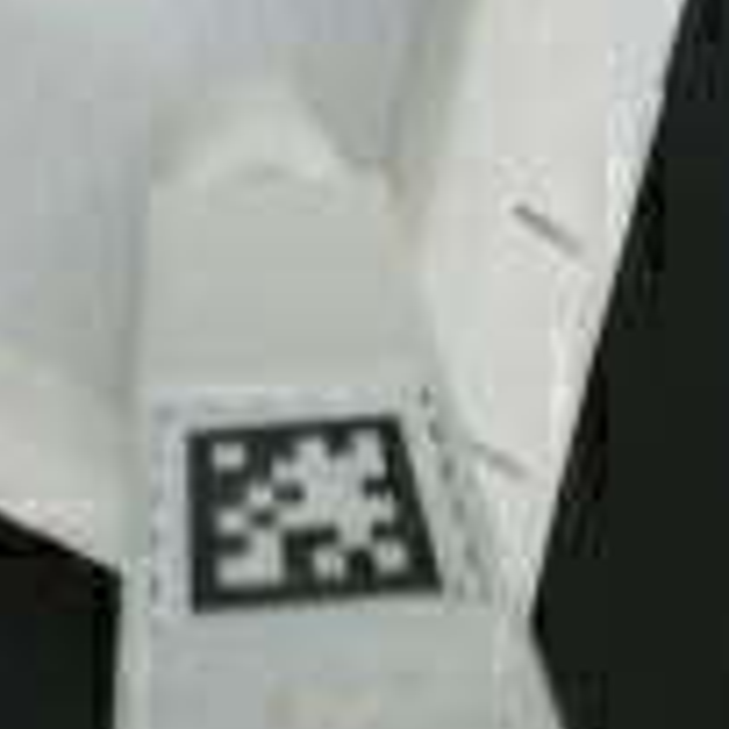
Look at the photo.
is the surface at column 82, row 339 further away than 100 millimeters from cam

Yes.

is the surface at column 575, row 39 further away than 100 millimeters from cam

Yes.

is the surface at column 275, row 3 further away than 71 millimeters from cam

Yes.

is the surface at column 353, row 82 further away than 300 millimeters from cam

No.

